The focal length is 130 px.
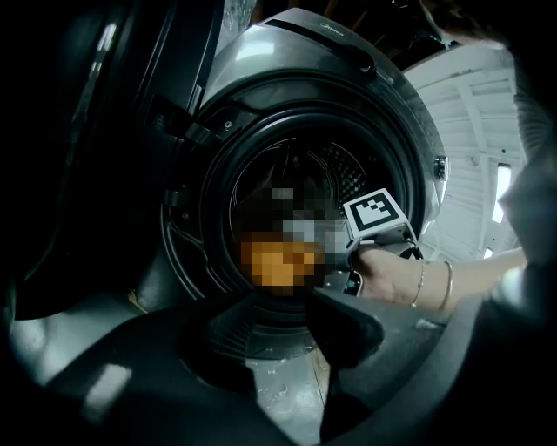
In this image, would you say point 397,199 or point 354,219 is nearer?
point 354,219

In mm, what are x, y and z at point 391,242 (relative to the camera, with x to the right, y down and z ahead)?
(141, 22, 136)

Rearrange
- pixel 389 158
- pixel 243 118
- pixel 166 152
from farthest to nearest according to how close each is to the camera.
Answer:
pixel 389 158 > pixel 243 118 > pixel 166 152

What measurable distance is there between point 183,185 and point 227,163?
6.9cm

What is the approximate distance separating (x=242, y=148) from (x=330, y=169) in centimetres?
55.7

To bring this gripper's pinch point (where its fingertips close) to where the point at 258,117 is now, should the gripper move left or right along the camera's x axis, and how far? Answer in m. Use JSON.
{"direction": "left", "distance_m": 0.034}

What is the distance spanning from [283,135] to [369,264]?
0.649 ft

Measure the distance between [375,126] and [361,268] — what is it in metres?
0.22

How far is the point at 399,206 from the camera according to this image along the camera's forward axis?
0.20 meters

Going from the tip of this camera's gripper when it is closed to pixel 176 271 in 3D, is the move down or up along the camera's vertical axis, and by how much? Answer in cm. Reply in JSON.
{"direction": "down", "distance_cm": 2.5}

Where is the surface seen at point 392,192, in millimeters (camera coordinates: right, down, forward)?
(217, -62, 203)

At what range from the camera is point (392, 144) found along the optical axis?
163mm

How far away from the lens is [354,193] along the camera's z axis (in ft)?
1.59

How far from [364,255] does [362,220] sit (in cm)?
4.3

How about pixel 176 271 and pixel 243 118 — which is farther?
pixel 176 271

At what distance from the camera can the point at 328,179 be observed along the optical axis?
61.6 centimetres

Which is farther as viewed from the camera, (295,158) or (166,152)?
(295,158)

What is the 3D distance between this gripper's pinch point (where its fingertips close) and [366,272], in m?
0.11

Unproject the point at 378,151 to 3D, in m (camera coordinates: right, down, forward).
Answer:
(0.160, -0.120, 0.167)

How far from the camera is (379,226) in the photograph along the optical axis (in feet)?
0.42

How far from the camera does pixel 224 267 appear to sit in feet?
0.68

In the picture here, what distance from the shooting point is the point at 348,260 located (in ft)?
0.47

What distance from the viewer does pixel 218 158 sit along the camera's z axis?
0.15 m

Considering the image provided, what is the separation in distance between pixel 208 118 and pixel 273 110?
8.5 centimetres

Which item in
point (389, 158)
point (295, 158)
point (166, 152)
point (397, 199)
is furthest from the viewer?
point (295, 158)

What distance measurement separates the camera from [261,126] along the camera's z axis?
0.14 metres

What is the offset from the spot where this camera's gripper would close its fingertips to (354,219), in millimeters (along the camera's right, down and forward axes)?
(90, -61, 47)
